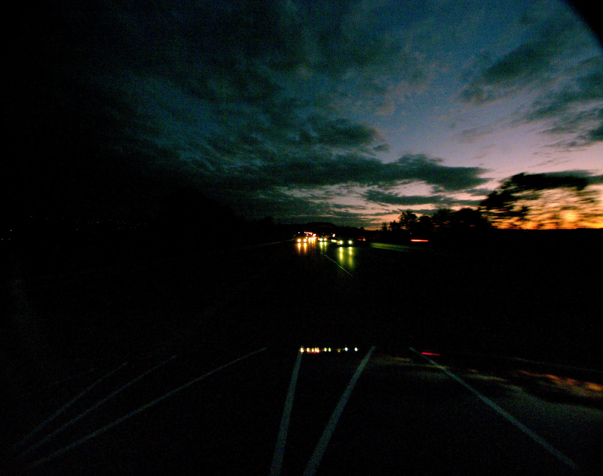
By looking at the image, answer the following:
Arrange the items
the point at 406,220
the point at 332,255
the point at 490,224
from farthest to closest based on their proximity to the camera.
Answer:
the point at 406,220 > the point at 490,224 > the point at 332,255

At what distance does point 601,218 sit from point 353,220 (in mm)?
30278

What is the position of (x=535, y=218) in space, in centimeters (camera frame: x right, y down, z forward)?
(3124, -299, 2843)

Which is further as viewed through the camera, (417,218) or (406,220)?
(406,220)

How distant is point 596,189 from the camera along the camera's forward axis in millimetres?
24600

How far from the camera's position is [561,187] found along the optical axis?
25911 millimetres

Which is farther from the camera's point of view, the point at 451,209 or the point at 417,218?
the point at 417,218

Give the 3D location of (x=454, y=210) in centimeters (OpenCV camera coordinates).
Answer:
(3336, -659, 4649)

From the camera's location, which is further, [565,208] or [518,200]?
[518,200]

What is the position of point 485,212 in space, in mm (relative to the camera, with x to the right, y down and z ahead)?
(33466, -5150, 38701)

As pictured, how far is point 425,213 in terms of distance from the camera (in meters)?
56.8

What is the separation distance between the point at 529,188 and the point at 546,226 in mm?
5384

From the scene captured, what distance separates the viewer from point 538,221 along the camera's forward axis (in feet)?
93.5

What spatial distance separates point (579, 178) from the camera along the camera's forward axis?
25.6 metres

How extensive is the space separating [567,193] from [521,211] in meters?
5.75

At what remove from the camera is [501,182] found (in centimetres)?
3292

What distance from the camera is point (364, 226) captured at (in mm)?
40977

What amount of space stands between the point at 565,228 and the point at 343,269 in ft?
111

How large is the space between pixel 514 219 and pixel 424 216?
68.8 ft

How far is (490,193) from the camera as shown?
118 ft

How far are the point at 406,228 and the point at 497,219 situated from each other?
3348 cm

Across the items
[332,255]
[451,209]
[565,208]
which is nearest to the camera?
[332,255]

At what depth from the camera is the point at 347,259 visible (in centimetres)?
1546
